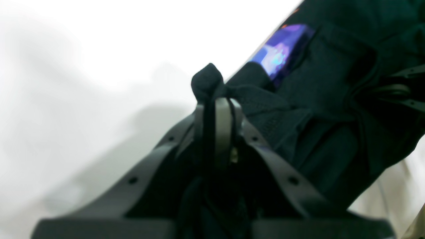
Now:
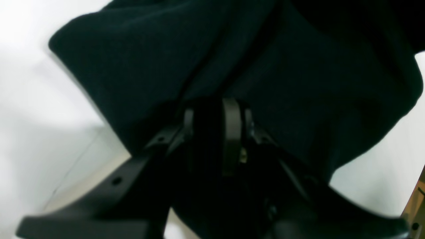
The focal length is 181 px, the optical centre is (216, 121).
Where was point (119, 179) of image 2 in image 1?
on the gripper
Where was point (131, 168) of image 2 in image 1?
on the gripper
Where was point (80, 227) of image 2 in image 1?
on the gripper
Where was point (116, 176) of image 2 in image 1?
on the gripper
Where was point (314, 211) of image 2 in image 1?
on the gripper
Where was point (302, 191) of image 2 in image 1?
on the gripper
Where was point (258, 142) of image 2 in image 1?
on the gripper
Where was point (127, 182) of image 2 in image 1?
on the gripper
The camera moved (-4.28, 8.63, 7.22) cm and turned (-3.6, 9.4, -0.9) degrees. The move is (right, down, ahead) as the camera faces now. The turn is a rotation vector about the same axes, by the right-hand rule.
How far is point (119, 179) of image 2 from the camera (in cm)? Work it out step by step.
In image 1: it moves with the camera, so can't triangulate
Depth by eye ≈ 6.5 cm
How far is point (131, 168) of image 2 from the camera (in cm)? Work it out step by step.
In image 1: it moves with the camera, so can't triangulate
Depth by eye ≈ 6.9 cm
